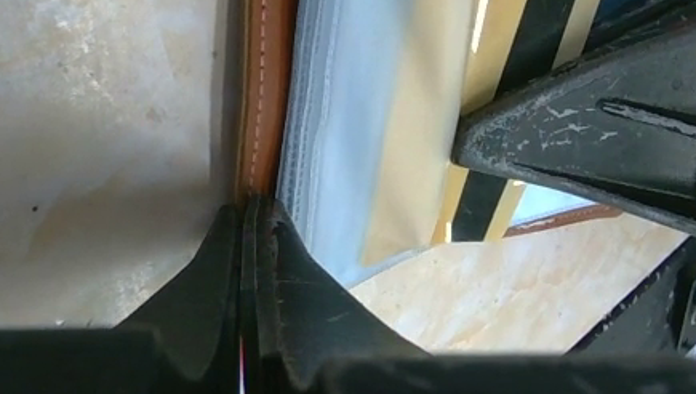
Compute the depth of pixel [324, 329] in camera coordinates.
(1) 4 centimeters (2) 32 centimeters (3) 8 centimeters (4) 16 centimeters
(3)

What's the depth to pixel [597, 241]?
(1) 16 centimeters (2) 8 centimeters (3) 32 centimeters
(3)

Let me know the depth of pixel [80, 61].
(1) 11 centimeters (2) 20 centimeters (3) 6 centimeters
(1)

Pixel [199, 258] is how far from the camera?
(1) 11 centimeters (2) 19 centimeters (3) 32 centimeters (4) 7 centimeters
(1)

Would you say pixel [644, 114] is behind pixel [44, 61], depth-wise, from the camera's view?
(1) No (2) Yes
(2)

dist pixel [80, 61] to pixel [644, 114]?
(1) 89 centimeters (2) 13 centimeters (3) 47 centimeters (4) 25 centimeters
(2)

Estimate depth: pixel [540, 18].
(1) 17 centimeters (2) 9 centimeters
(1)

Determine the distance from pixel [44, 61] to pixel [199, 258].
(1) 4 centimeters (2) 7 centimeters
(1)

